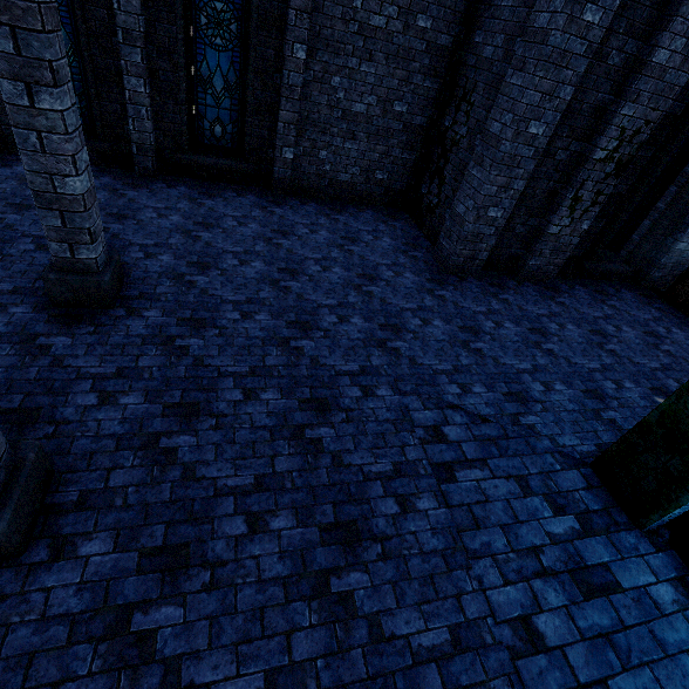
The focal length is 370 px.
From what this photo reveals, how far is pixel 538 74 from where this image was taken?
18.5 feet

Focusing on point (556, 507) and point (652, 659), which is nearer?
point (652, 659)

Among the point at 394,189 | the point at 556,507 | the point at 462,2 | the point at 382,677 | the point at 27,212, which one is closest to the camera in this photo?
the point at 382,677

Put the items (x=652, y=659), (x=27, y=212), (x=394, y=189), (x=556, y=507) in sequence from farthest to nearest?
(x=394, y=189) → (x=27, y=212) → (x=556, y=507) → (x=652, y=659)

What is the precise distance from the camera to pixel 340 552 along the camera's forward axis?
344cm

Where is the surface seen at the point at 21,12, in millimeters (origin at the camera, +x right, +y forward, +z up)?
(-2698, 3012, 2778)

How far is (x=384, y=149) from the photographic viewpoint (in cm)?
907

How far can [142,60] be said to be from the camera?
6.89 metres

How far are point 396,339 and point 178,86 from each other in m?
6.88

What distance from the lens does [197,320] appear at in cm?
524

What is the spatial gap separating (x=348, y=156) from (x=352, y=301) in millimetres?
4638

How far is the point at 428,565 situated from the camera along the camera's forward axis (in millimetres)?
3535

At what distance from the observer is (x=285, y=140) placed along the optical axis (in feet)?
27.5

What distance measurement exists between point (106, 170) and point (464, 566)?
385 inches

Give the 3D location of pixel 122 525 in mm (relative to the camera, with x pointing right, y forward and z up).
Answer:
(-1883, 3207, -1525)

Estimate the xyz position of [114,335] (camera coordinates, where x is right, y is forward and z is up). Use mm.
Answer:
(-2912, 4703, 120)

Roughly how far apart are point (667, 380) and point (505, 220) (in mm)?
4065

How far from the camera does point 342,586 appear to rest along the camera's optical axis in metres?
3.25

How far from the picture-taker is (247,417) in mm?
4261

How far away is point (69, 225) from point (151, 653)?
4261 mm

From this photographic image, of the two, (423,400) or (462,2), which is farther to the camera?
(462,2)

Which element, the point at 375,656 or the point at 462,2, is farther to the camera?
the point at 462,2

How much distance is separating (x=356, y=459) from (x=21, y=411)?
3431 millimetres
